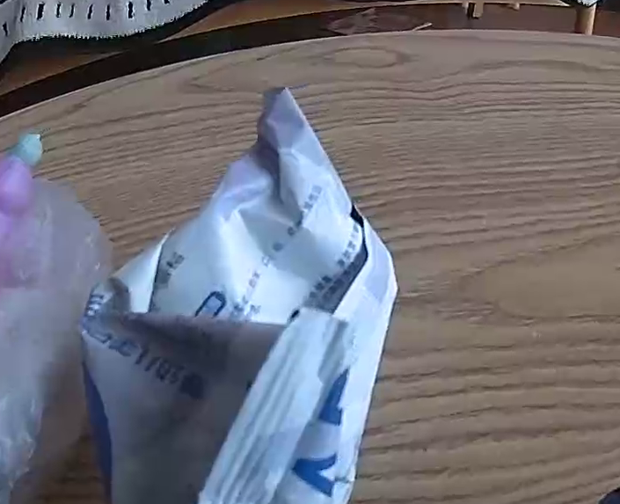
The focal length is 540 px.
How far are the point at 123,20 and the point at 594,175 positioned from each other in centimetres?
82.1

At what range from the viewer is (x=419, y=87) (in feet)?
0.810

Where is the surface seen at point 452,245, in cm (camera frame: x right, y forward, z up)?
(4.5, 16.7, 0.3)

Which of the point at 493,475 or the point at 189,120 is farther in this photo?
the point at 189,120

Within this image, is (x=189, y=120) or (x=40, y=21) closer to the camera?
(x=189, y=120)

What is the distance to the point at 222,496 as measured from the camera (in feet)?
0.226

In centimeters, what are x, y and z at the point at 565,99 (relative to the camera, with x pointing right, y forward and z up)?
(12.0, 23.5, 7.9)

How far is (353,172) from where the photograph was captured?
20.0cm

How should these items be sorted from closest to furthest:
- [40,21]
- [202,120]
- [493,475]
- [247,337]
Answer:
[247,337]
[493,475]
[202,120]
[40,21]

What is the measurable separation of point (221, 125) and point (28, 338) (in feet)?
0.509

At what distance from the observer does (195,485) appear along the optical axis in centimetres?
7.2

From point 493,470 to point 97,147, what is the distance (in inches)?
8.58

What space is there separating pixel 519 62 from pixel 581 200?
0.399ft

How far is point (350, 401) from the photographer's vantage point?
0.251 feet

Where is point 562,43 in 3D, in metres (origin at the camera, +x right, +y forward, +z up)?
(0.146, 0.286, 0.133)

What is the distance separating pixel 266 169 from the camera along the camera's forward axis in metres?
0.093

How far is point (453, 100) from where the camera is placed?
236mm

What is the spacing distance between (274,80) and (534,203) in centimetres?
14.6

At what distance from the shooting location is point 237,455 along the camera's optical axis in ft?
0.224

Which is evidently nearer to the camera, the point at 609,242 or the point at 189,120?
the point at 609,242

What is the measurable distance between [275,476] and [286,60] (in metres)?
0.250

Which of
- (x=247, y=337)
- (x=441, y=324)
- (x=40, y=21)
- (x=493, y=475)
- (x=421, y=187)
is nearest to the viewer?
(x=247, y=337)

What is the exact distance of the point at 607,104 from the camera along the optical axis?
0.233 m
